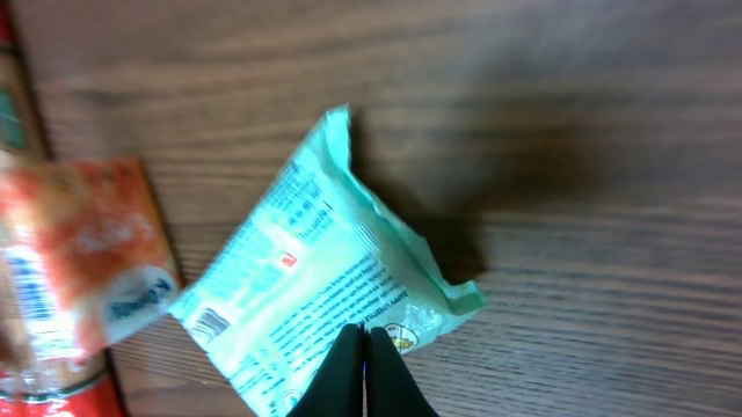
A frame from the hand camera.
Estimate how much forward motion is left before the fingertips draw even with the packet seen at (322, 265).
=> The forward distance from the fingertips along the tool axis to the packet seen at (322, 265) is 3.2 cm.
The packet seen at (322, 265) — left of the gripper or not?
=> yep
